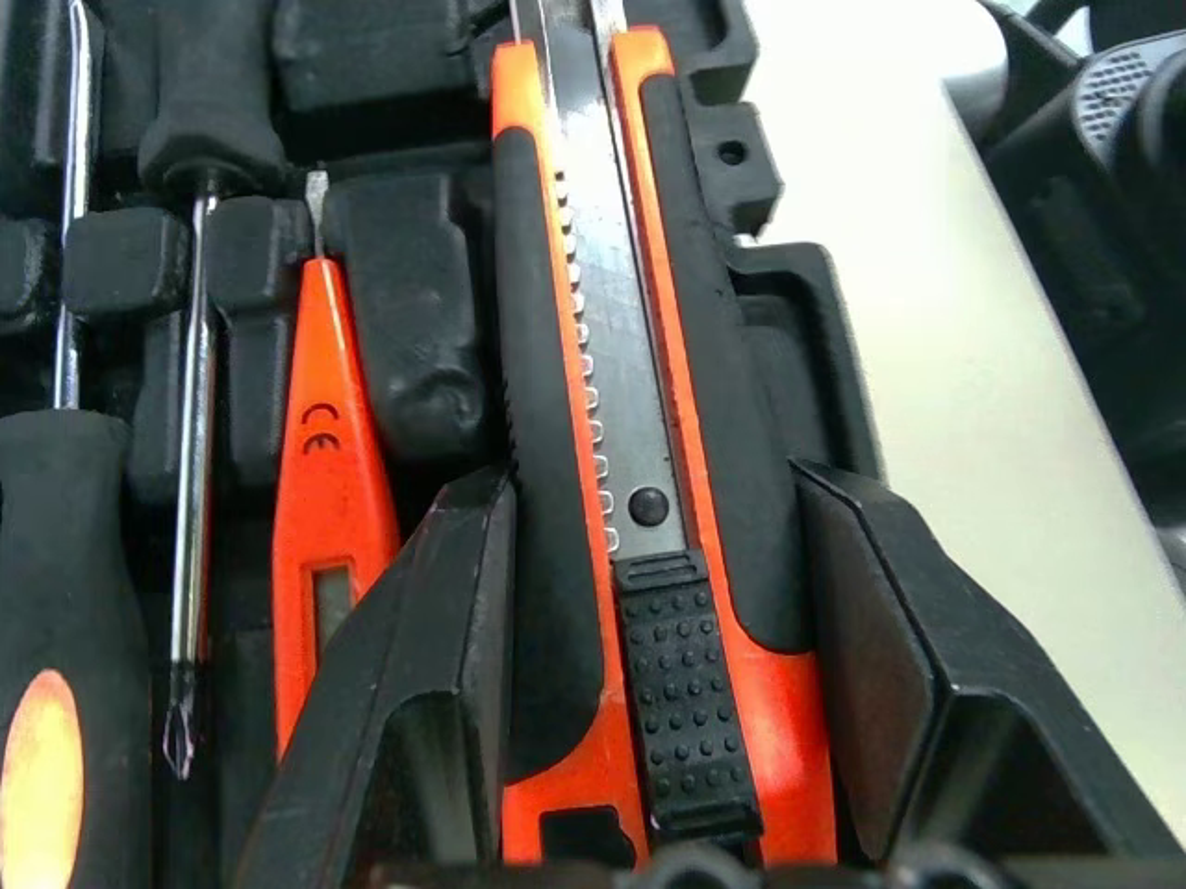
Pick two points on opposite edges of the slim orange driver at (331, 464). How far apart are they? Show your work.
Physical span ≈ 1.4 cm
Edge pixels: (282, 464), (382, 464)
Span in pixels = 382 - 282 = 100 px
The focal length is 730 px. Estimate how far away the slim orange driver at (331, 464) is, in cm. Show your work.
Depth = focal length · physical span / span in pixels = 730 · 1.4 / 100 = 10.2 cm
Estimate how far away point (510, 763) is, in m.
0.085
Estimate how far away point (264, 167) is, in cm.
12.1
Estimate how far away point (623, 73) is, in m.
0.120
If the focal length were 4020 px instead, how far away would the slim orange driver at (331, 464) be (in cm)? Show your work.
Depth = focal length · physical span / span in pixels = 4020 · 1.4 / 100 = 56.3 cm
